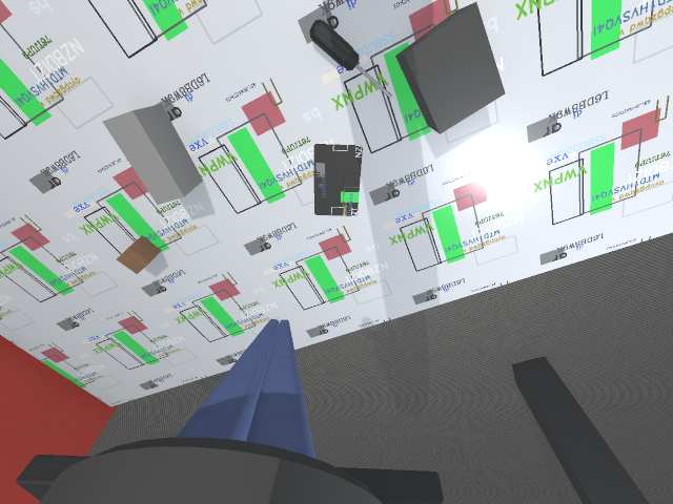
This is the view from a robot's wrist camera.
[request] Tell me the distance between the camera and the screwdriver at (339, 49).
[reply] ~10.5 inches
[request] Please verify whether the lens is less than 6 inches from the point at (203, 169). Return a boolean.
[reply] false
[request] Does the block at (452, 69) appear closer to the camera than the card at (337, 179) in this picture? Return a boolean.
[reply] true
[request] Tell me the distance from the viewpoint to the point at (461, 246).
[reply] ~15.6 inches
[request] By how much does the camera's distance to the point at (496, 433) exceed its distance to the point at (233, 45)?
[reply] ~66.1 inches
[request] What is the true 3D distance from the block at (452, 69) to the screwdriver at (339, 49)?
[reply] ~4.0 inches
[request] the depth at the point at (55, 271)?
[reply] ~16.6 inches
